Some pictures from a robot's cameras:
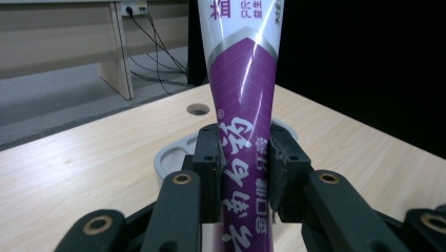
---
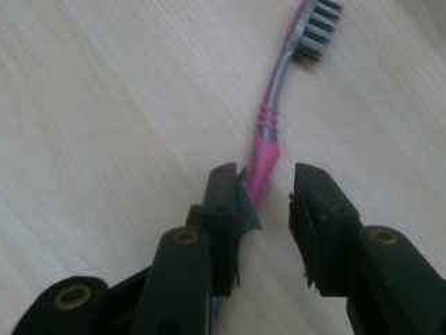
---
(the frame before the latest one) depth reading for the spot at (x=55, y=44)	1.26 m
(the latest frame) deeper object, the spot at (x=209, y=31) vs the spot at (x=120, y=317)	The spot at (x=209, y=31)
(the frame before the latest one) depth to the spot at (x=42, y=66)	1.27 m
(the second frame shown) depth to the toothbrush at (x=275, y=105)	0.13 m
